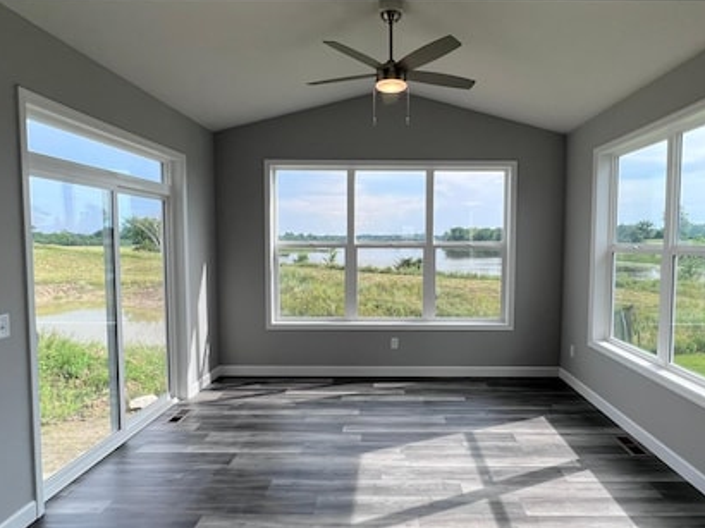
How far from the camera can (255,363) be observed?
5.40 metres

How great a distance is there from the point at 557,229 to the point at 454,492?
3.21m

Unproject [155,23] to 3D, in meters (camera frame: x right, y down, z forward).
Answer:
(-1.07, -1.33, 2.88)

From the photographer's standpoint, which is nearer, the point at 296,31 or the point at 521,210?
the point at 296,31

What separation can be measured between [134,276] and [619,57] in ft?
12.3

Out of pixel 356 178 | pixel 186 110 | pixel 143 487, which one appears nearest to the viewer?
pixel 143 487

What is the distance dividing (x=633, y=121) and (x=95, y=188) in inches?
150

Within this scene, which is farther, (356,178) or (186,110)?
(356,178)

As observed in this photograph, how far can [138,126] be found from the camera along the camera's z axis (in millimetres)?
3771

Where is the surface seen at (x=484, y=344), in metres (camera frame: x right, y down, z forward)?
(1.41, 0.86, 5.21)

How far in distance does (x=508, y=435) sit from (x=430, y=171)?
9.09ft

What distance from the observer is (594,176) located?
4.30 metres

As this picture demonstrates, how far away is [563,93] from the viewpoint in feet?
12.8

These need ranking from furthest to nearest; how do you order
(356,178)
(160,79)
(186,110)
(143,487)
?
(356,178) > (186,110) > (160,79) > (143,487)

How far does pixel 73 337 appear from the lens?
324 cm

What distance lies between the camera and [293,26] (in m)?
3.16

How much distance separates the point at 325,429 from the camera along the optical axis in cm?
385

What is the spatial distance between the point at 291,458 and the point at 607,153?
11.6 ft

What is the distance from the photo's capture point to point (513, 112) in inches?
187

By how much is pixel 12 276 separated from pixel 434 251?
3.72 m

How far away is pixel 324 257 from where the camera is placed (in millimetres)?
5390

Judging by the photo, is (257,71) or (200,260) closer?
(257,71)

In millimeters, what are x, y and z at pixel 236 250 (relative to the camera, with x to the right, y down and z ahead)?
(-1185, -143, 5348)
